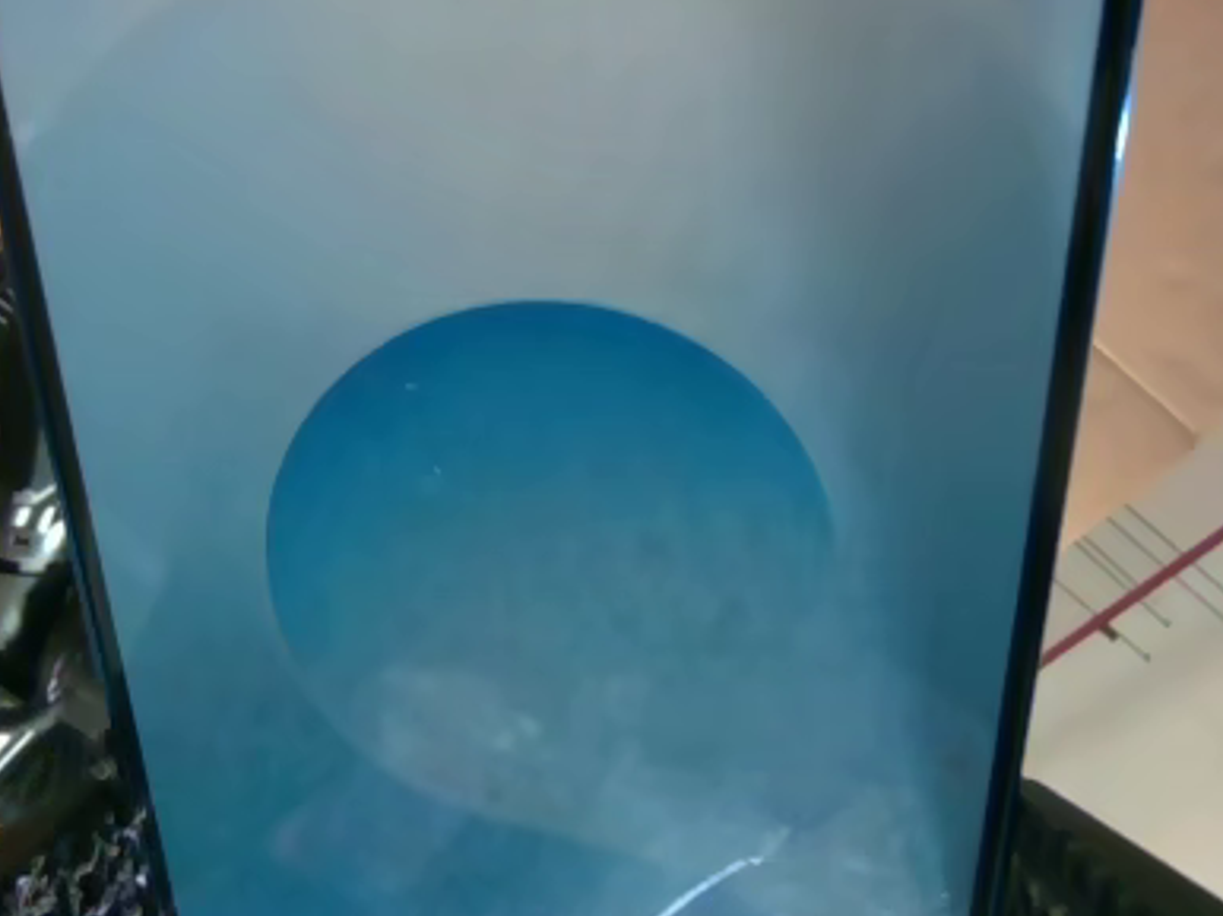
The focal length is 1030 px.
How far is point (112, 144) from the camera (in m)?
0.07
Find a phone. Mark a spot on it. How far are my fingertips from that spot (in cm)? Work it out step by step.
Where the fingertips would meet: pixel (557, 829), depth ~ 9.5 cm
Phone: pixel (556, 204), depth ~ 7.3 cm
Forward = object depth - fingertip depth = 7.3 - 9.5 = -2.2 cm
Right of the fingertips ~ 0.0 cm
Down from the fingertips ~ -5.2 cm
Distance = sqrt(forward**2 + right**2 + down**2) = sqrt((-2.2)**2 + 0.0**2 + (-5.2)**2) = 5.6 cm
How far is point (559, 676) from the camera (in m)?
0.09
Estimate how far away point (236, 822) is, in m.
0.09
